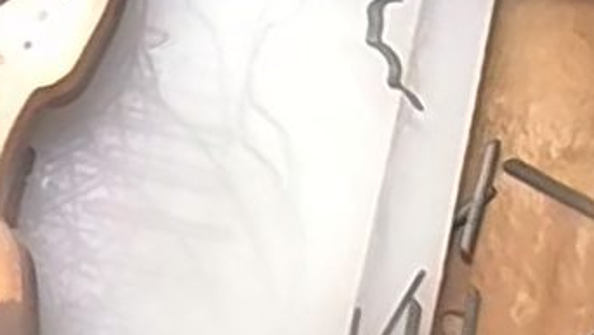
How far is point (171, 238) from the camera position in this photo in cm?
38.2

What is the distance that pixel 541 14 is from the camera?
443mm

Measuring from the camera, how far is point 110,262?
38.1cm

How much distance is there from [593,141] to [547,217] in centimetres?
3.7

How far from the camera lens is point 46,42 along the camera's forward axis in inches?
15.06

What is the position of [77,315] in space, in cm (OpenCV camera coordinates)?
(-7.5, 5.0, 37.4)

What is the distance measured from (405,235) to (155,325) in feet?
0.306

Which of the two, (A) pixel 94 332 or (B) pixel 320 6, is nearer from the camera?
(A) pixel 94 332

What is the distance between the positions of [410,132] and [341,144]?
0.027 m

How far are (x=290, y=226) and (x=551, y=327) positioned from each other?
0.107 meters

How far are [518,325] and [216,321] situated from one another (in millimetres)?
115

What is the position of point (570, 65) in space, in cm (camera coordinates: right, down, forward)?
(11.1, -4.2, 43.7)

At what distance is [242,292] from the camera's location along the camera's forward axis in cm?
37.6

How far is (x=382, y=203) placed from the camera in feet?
1.279

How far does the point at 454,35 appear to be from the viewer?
41.4 cm

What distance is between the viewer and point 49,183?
1.286 ft

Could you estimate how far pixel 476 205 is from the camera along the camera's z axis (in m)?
0.421

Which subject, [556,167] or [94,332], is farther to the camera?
[556,167]

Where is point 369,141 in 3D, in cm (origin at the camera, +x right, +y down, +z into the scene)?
(2.6, -0.9, 39.5)

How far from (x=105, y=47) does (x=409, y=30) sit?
4.45 inches
